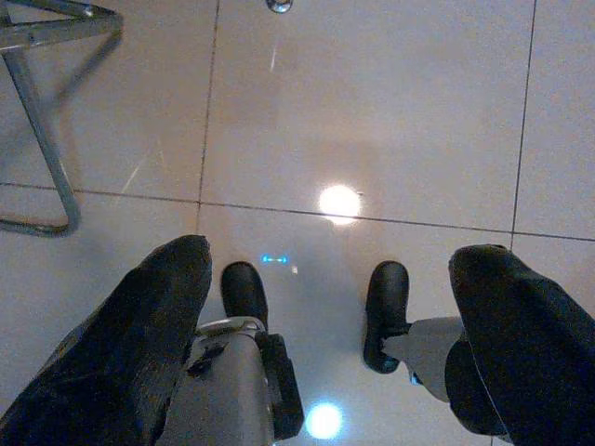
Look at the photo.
**Can you tell how far the spot at (309, 220) is from the camera?**
About 626 mm.

**How do the spot at (168, 299) and the spot at (524, 221) compare, which is closer to the camera?**
The spot at (168, 299).

**What is the Euclidean distance between the spot at (524, 221) and the spot at (204, 268)?**
About 691 mm.

**Is the spot at (204, 268) at a shallower depth than the spot at (365, 294)?**
Yes.

**What's the distance to the spot at (201, 117) from the camera position?**
About 609 mm.

**Estimate depth: the spot at (138, 199).**
About 612 mm.

